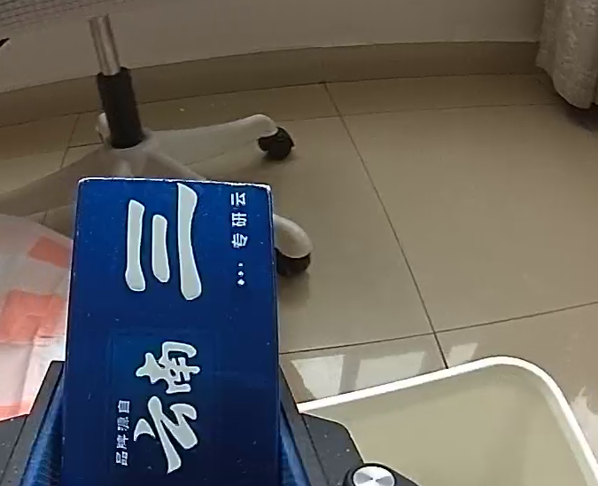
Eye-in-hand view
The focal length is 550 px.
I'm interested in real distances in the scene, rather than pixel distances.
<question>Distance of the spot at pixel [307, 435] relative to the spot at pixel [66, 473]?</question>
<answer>Approx. 4.4 centimeters</answer>
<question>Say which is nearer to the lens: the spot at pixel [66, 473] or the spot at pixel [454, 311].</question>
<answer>The spot at pixel [66, 473]</answer>
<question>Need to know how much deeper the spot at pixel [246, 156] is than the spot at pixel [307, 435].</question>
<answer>Approx. 93.8 centimeters</answer>
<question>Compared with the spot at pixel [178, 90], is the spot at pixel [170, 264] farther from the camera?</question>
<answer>No</answer>
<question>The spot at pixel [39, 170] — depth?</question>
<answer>Approx. 103.9 centimeters</answer>
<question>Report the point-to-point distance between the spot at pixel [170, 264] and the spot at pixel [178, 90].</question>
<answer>Approx. 121.2 centimeters</answer>
